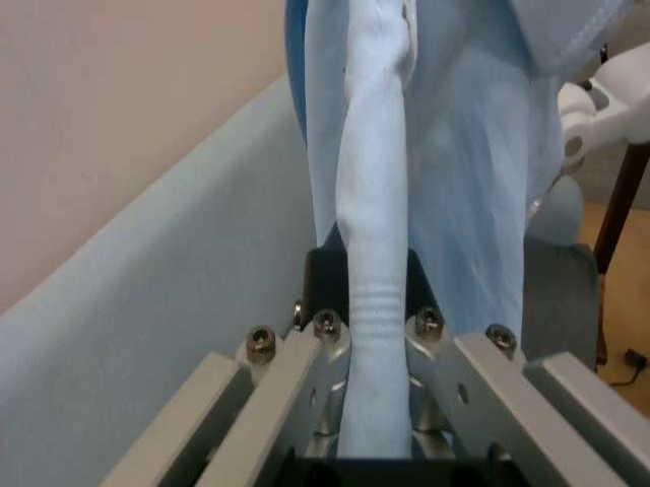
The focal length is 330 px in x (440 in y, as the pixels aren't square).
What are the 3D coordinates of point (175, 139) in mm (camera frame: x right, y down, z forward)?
(-299, -163, 675)

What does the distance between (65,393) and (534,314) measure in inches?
32.62

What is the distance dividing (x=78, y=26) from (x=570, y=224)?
0.98m

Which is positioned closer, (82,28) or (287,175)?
(82,28)

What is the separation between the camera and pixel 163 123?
647mm

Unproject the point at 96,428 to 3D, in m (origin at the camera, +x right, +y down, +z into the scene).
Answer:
(-0.338, 0.208, 0.495)

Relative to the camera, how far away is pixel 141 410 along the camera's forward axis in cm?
55.2

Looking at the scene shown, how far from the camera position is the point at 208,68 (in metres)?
0.71

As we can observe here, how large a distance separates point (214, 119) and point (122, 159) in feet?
0.71

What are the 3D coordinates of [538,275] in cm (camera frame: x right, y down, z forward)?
(48.2, 5.0, 72.3)

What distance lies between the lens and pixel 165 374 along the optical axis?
0.58 meters

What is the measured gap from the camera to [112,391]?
0.51 metres

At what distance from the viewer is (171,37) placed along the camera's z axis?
629mm

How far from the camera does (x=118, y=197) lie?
1.969 feet

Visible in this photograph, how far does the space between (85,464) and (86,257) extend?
0.760 feet

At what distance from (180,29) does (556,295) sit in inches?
34.11

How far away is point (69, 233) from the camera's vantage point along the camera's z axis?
543 mm

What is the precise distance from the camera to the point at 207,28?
2.270ft

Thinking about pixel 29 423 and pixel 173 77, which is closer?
pixel 29 423

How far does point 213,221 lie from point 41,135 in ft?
0.90
